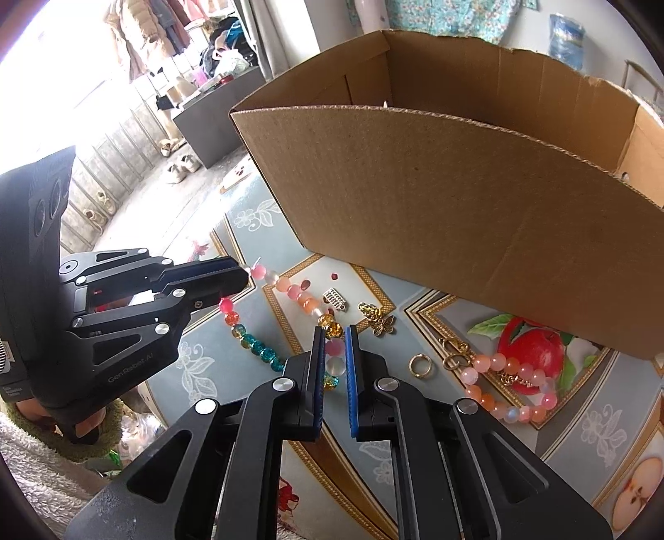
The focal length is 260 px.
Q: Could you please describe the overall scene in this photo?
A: Black grippers reach over a table covered with a fruit-and-flower patterned cloth, where beaded jewellery and small metal pieces are lying. An open cardboard box stands on the table, and clothes and shoes can be seen in the background near a bright railing.
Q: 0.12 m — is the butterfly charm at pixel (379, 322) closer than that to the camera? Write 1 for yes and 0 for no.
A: 0
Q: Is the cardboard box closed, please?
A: No, it's open.
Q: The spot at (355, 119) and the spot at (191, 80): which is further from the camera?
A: the spot at (191, 80)
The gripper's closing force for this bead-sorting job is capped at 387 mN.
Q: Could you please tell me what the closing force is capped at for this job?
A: The closing force is capped at 387 mN.
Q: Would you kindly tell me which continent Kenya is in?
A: Africa
